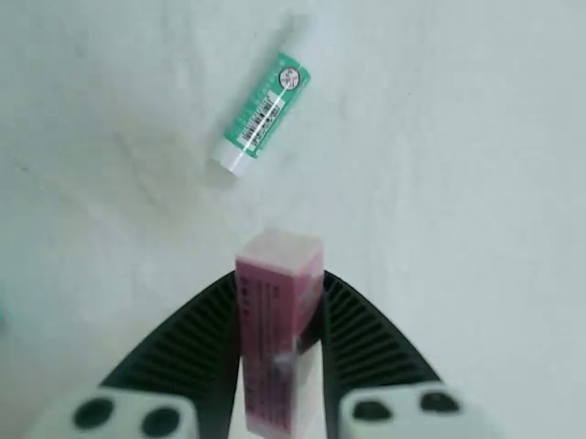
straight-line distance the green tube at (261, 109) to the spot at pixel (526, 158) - 136 millimetres.
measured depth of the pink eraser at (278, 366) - 115 millimetres.
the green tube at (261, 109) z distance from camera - 203 millimetres.
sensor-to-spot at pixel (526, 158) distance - 210 millimetres.
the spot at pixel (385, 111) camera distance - 206 millimetres.
